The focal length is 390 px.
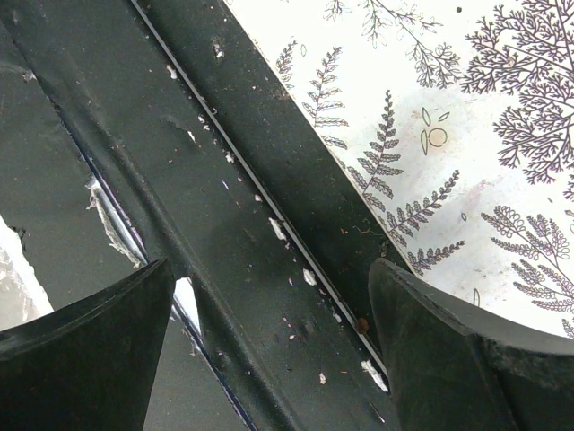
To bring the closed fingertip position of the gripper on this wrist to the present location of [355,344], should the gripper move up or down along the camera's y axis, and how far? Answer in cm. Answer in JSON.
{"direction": "down", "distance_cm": 3.4}

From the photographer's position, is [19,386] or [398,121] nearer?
[19,386]

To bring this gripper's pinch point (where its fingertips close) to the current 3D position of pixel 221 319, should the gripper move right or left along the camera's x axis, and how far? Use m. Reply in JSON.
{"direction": "left", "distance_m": 0.023}

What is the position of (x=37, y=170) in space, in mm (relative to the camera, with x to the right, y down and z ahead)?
(-128, -23, 192)

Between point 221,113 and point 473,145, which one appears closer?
point 473,145

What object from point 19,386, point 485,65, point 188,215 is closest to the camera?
point 19,386

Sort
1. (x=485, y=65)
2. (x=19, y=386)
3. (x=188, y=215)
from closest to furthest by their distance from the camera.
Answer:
(x=19, y=386) < (x=485, y=65) < (x=188, y=215)

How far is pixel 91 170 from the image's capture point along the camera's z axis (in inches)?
7.33

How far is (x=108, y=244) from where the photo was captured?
0.18 meters

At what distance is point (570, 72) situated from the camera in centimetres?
15.0

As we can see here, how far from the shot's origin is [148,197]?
18.2 centimetres

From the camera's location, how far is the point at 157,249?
180mm

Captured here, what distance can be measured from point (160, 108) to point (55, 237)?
0.08m

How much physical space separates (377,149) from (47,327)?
0.13 meters

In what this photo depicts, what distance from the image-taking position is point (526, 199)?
0.15m

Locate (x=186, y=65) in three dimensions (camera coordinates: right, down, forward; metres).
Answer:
(-0.048, -0.071, 0.181)

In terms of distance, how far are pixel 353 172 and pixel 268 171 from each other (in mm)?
38

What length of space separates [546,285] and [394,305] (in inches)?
2.88

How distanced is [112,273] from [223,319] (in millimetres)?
59

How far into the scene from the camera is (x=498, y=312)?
0.503ft

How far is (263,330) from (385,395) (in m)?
0.06

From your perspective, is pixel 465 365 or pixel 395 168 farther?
pixel 395 168

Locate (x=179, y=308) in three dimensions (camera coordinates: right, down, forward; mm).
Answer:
(-50, 43, 178)

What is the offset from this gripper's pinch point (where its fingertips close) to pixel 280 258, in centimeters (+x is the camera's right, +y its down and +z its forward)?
(0.4, -0.1, 2.1)

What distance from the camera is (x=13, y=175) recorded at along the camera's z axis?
0.20 metres

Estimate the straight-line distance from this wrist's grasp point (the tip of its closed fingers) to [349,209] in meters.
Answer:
0.04

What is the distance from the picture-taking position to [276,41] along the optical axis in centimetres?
17.2
